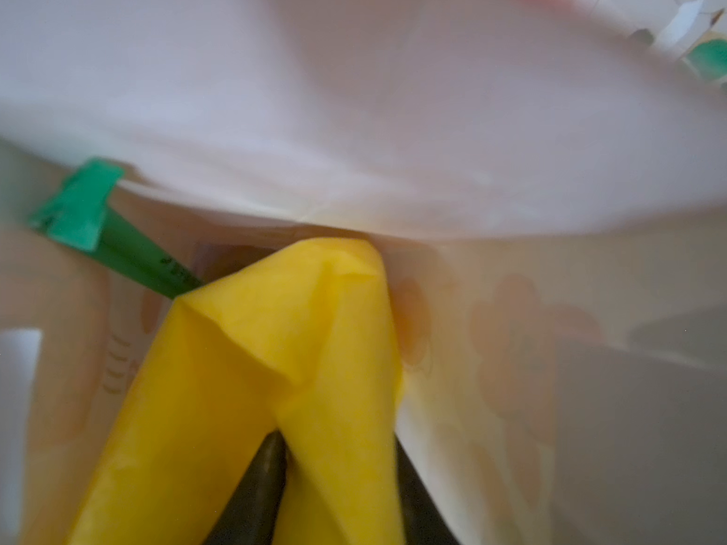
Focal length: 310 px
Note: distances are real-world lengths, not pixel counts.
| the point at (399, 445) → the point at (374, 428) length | 1.2 centimeters |
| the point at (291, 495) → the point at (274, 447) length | 1.1 centimeters |
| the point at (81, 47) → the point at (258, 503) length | 8.1 centimeters |
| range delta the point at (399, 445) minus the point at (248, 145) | 2.9 centimeters |
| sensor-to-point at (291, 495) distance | 8.0 centimeters |
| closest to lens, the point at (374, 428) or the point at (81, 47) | the point at (81, 47) |
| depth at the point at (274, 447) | 8.2 centimeters |
